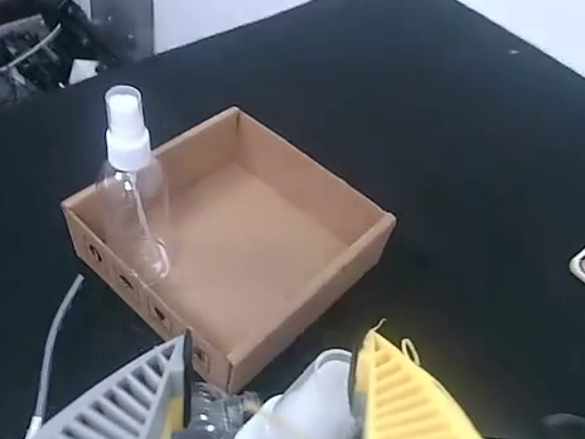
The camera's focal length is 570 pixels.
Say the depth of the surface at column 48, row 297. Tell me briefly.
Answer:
Approximately 15.3 inches.
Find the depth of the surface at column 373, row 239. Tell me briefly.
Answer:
Estimated at 15.9 inches.
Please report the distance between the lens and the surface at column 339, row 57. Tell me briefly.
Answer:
I'd say 24.3 inches.
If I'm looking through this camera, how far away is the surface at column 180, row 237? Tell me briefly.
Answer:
17.1 inches, roughly.
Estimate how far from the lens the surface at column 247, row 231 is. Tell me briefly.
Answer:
I'd say 17.5 inches.
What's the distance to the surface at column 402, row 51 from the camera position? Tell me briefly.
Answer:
Depth: 25.0 inches.
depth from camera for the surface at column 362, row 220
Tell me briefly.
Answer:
17.2 inches.
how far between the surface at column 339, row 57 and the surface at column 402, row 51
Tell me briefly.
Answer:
Best guess: 2.8 inches.
